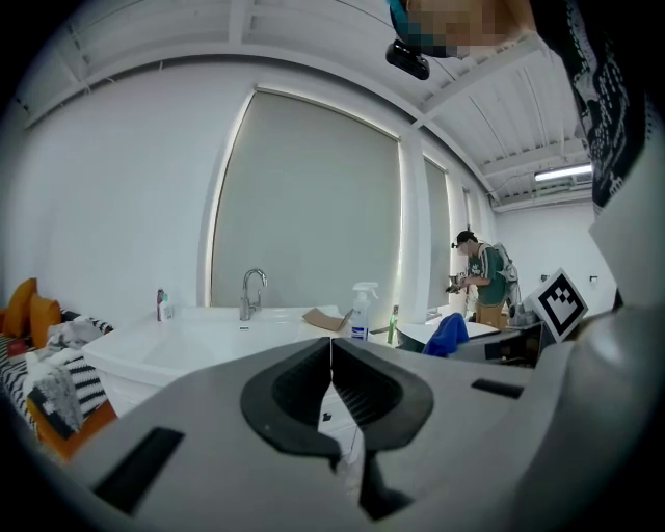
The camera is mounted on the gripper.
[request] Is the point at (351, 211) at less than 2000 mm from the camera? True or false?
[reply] true
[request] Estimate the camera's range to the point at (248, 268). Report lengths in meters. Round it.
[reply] The depth is 0.91 m.
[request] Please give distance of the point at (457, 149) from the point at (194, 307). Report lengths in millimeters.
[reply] Roughly 3106 mm.
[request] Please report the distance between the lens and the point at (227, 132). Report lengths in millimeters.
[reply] 707 mm from the camera.
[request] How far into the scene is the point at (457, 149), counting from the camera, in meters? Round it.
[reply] The point at (457, 149) sits about 1.48 m away.
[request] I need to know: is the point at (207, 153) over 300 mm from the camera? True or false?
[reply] true
